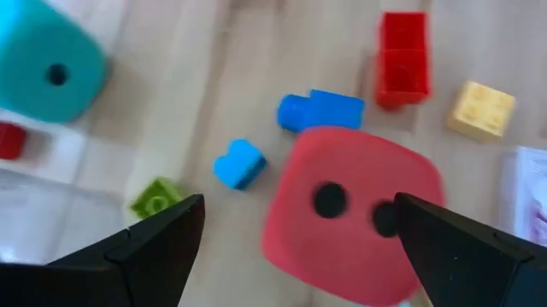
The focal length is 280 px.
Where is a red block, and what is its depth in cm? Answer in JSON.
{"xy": [403, 58], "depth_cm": 18.9}
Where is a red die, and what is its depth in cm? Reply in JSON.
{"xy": [349, 212], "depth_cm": 13.0}
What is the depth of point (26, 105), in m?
0.20
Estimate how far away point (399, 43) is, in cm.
19.5
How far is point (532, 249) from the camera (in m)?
0.06
